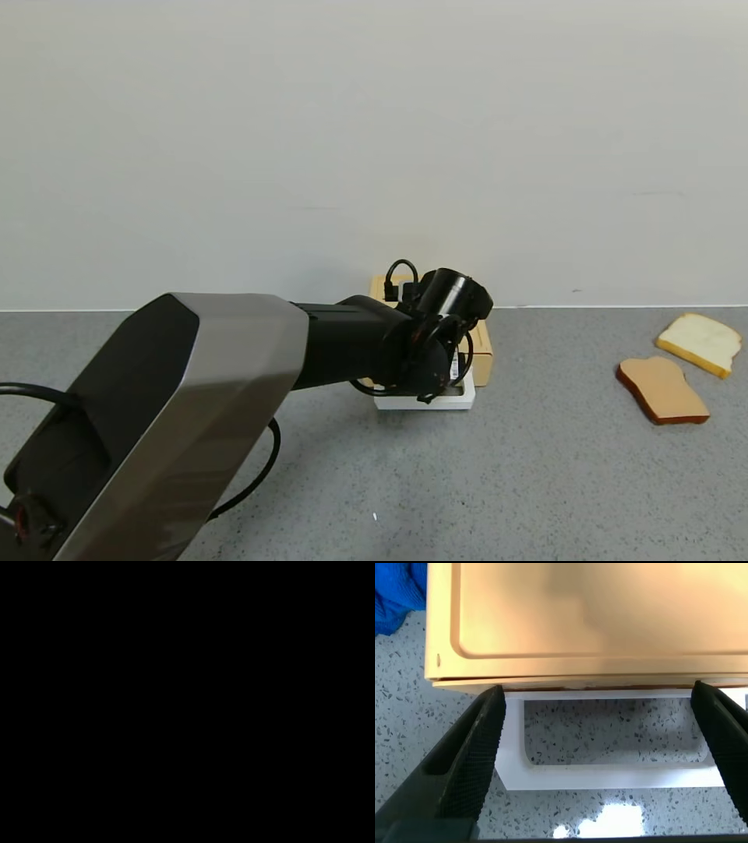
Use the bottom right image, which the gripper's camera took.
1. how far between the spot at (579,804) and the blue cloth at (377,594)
19.6 cm
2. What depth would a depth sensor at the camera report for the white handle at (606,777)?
14.3 cm
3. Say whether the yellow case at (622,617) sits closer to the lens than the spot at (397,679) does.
yes
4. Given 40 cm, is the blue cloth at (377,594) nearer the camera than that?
yes
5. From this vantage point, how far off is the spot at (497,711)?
11.1 cm
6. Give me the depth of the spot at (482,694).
10.8 cm
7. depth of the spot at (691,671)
10.5 cm
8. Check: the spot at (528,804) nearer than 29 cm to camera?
yes
